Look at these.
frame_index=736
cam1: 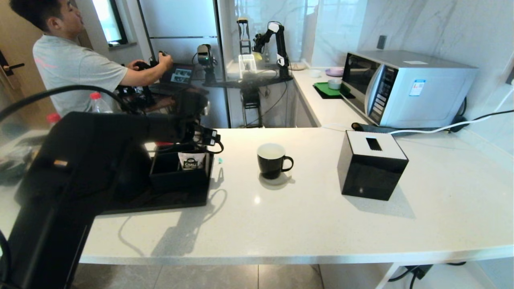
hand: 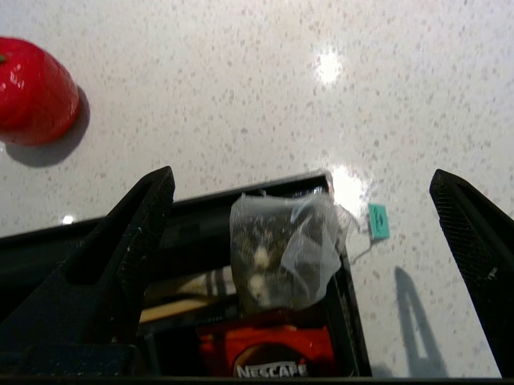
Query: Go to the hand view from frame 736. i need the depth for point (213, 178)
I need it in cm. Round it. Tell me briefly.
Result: About 25 cm.
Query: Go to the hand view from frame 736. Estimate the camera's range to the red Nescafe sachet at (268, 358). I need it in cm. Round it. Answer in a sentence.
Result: I'd say 14 cm.
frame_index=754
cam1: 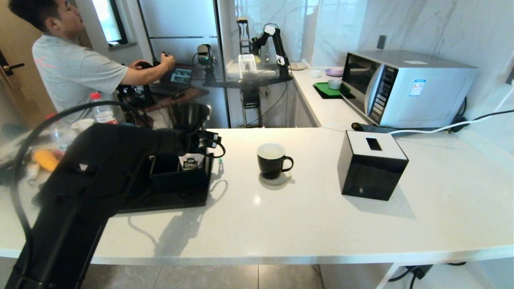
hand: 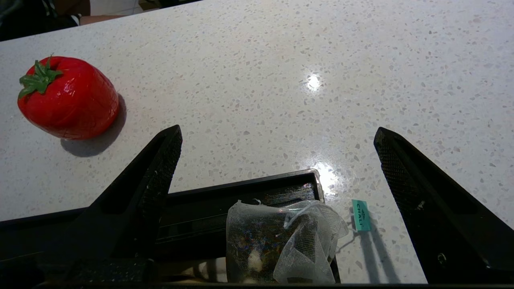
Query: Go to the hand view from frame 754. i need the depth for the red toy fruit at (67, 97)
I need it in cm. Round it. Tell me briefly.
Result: Approximately 22 cm.
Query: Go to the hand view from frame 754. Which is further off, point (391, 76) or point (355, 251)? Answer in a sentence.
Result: Point (391, 76) is deeper.
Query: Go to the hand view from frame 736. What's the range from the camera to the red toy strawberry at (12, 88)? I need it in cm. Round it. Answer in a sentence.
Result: It's 24 cm away.
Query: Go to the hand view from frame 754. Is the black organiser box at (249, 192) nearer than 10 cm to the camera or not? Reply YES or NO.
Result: NO
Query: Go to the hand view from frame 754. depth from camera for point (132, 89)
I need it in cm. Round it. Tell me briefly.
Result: About 28 cm.
